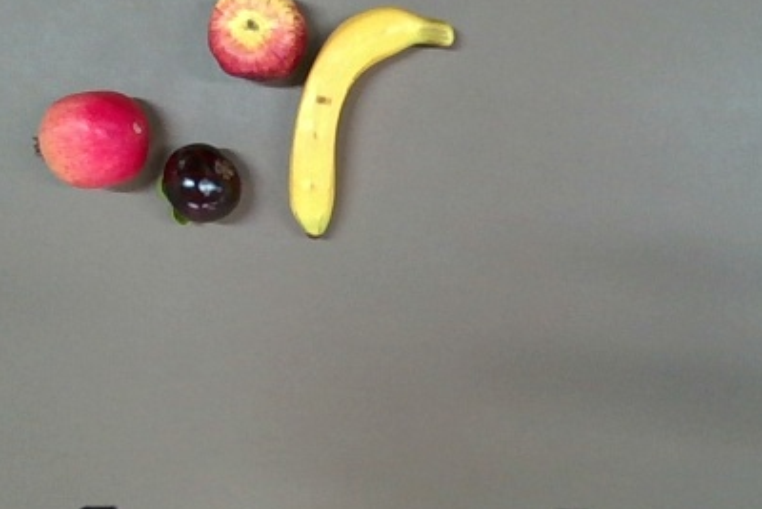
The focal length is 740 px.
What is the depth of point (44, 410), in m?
0.642
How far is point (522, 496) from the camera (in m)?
0.631
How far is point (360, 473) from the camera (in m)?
0.636
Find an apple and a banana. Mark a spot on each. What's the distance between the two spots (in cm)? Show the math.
Apple: at (256, 27), depth ≈ 52.0 cm
Banana: at (370, 37), depth ≈ 54.4 cm
Offset across the image ≈ 8.0 cm
Depth offset = 54.4 − 52.0 = 2.4 cm
Straight-line distance = √(offset across the image² + depth offset²) = √(8.0² + 2.4²) = 8.4 cm
